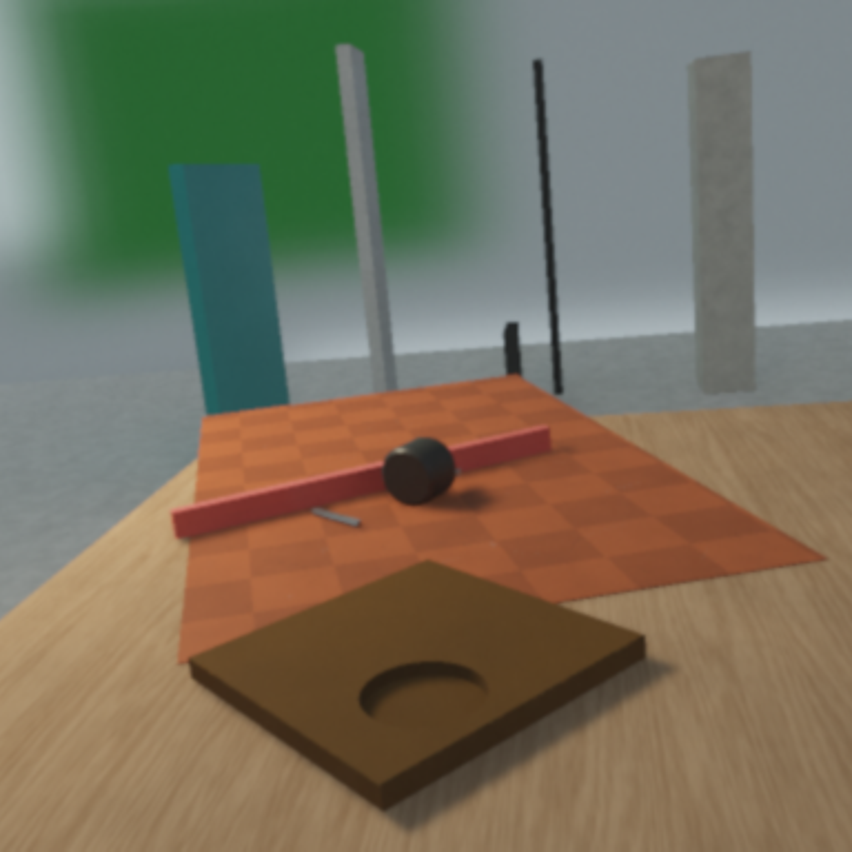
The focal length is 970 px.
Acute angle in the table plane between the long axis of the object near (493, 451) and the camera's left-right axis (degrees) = 27
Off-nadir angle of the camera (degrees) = 76
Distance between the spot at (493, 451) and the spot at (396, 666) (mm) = 336
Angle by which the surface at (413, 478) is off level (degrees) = 90
